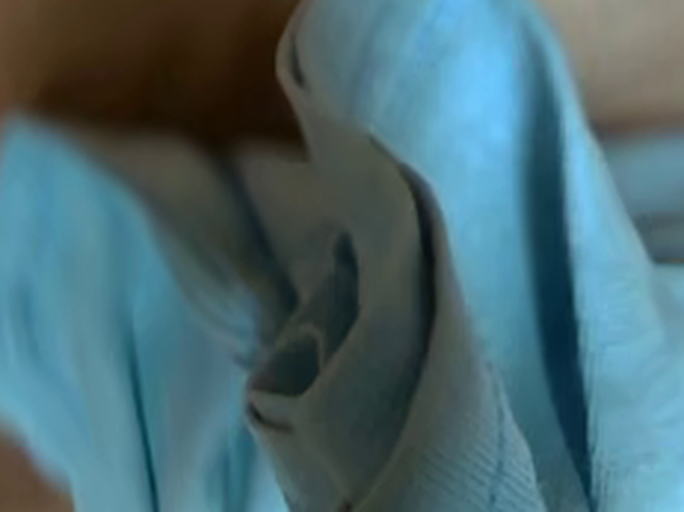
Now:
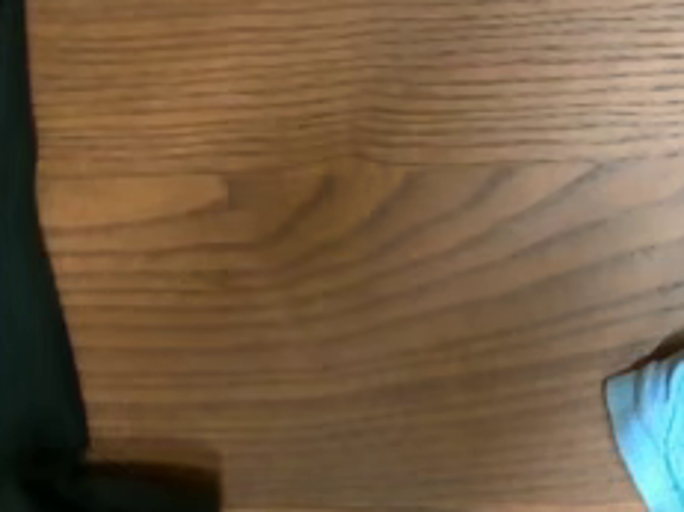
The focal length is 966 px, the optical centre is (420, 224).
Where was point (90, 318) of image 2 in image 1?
out of view
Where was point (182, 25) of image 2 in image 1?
out of view
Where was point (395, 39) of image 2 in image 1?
out of view
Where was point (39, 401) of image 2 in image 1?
out of view
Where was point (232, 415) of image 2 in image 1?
out of view
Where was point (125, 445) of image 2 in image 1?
out of view
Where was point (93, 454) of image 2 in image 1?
out of view
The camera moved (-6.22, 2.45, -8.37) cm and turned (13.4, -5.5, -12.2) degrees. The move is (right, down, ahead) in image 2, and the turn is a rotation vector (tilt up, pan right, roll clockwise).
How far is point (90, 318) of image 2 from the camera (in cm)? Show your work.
Same point in image 1: out of view, so can't triangulate
Depth by eye: about 35.6 cm
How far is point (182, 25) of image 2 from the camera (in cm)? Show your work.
Same point in image 1: out of view, so can't triangulate
Depth by eye: about 34.5 cm
